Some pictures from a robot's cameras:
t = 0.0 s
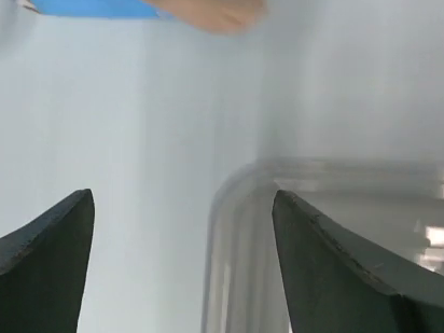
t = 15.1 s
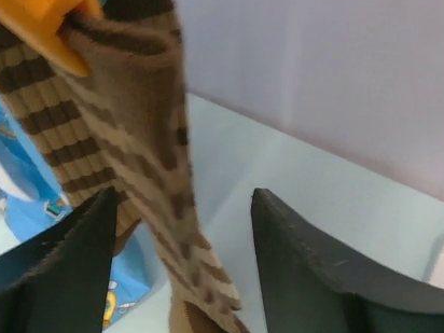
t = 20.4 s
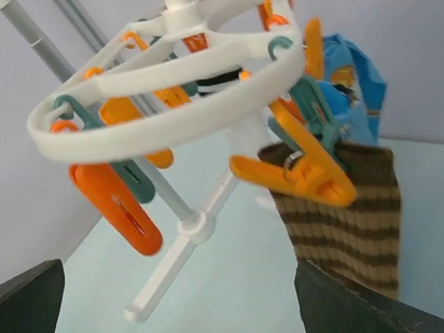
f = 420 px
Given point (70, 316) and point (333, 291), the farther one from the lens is point (70, 316).
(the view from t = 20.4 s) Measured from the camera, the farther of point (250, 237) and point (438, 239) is point (250, 237).
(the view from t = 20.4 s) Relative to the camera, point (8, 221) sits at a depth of 837 millimeters.
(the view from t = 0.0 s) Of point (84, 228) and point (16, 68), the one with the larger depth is point (16, 68).
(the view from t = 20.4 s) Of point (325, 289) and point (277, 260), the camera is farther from point (277, 260).
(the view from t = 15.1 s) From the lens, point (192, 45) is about 453 millimeters away.
